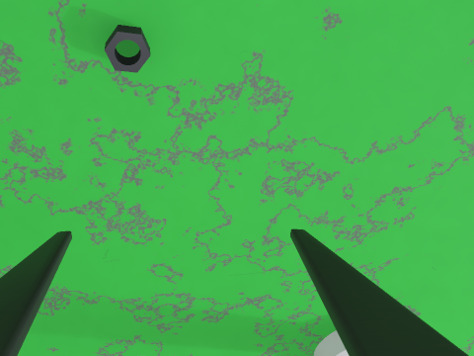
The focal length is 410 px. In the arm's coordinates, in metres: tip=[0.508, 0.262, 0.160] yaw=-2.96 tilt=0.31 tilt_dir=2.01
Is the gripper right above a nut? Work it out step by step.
Nut: at (123, 60)
Spot straight below the gripper: (166, 114)
Error right in the picture: about -0.017 m
Error up in the picture: about 0.029 m
Picture right, in the arm's axes = (cos(yaw), sin(yaw)) = (cos(-2.96), sin(-2.96)) = (-0.984, -0.181)
Picture up, in the arm's axes = (-sin(yaw), cos(yaw)) = (0.181, -0.984)
Move = error right * picture right + error up * picture up = -0.017 * (-0.984, -0.181) + 0.029 * (0.181, -0.984) = (0.022, -0.025) m
Target = tip + move = (0.508, 0.262) + (0.022, -0.025) = (0.530, 0.237) m
Distance to move = sqrt(0.022^2 + (-0.025)^2) = 0.033 m
Lined up (within 0.02 m)? 0.033 >= 0.02, so no
